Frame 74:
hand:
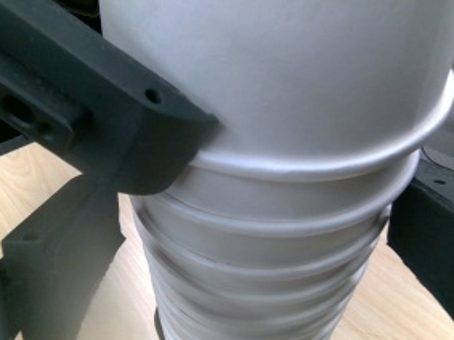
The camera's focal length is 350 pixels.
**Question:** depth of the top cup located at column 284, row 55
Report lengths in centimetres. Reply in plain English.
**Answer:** I'd estimate 5 cm.

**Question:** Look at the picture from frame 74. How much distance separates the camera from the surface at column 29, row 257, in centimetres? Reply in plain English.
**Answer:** Roughly 6 cm from the viewpoint.

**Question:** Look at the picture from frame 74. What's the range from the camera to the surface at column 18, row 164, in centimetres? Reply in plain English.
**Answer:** Depth: 49 cm.

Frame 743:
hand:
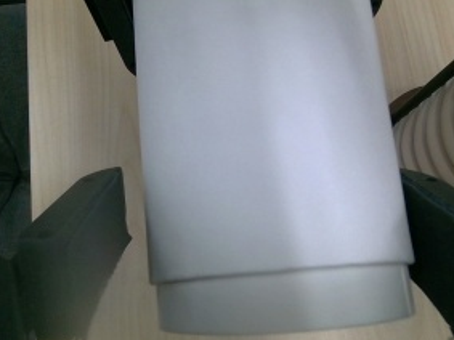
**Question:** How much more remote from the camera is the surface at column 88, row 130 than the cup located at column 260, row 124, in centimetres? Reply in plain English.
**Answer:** By about 19 cm.

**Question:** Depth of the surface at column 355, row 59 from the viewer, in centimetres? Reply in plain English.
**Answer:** It's 8 cm away.

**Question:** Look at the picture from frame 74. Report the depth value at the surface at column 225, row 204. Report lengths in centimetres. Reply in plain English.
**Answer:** Approximately 7 cm.

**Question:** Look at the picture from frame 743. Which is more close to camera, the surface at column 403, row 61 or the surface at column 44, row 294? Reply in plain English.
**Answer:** The surface at column 44, row 294, by the look of it.

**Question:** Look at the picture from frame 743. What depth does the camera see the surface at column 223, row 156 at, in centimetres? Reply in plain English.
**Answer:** Roughly 7 cm.

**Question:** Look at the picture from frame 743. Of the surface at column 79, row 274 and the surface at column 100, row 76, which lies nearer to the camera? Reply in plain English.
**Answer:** the surface at column 79, row 274

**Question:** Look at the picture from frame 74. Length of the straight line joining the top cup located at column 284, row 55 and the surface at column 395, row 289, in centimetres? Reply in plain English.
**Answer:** About 37 cm, straight-line.

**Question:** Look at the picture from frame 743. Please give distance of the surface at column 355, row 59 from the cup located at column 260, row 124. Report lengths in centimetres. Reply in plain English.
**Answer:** I get 3 cm.

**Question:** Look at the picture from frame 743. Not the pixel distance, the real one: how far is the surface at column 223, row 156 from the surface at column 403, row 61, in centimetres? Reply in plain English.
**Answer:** 25 cm or so.

